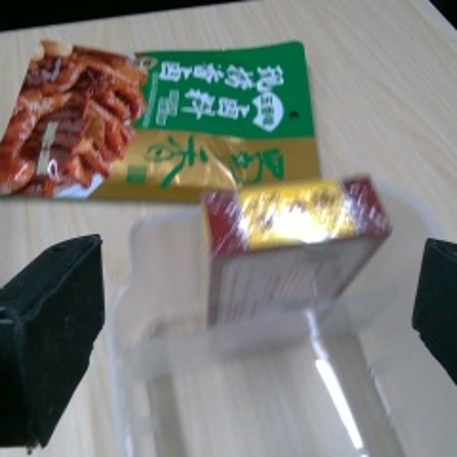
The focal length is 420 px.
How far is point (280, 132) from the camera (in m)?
0.31
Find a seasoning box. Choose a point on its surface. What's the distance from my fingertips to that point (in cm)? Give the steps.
Where the fingertips would meet: at (251, 252), depth: about 11.2 cm
Seasoning box: at (298, 233), depth: about 13.0 cm
Forward = object depth - fingertip depth = 13.0 - 11.2 = 1.8 cm
Right of the fingertips: about 1.6 cm
Down from the fingertips: about -0.5 cm
Distance = sqrt(forward^2 + right^2 + down^2) = sqrt(1.8^2 + 1.6^2 + (-0.5)^2) = 2.5 cm
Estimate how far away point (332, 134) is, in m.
0.32
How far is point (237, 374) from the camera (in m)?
0.23
